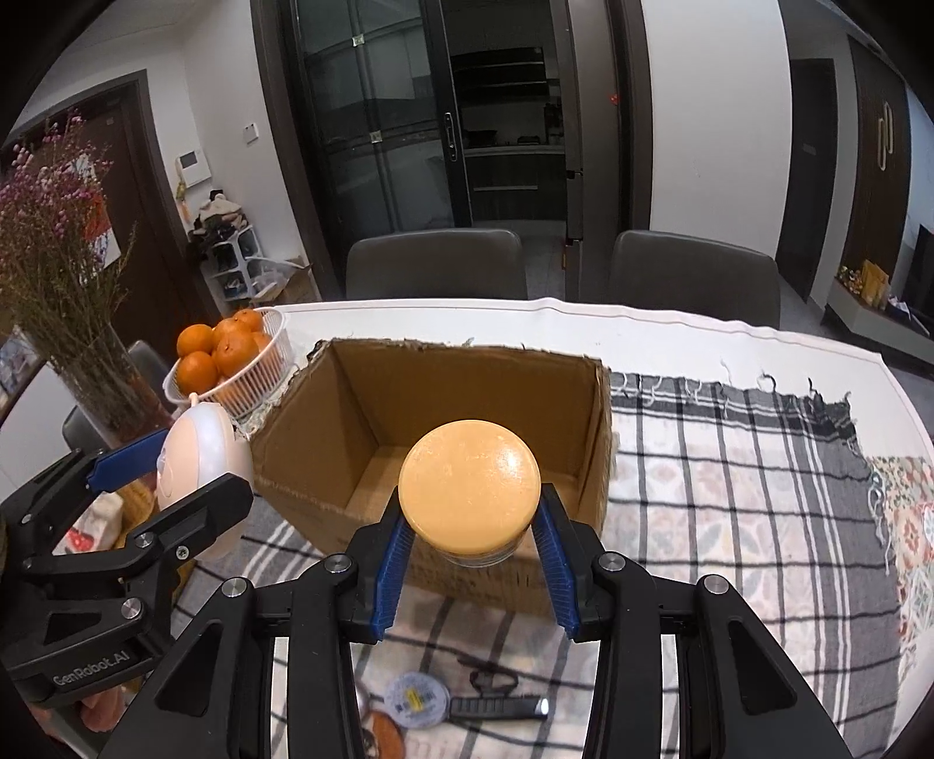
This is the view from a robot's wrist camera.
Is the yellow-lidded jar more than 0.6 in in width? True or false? true
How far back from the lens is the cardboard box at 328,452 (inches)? 12.3 in
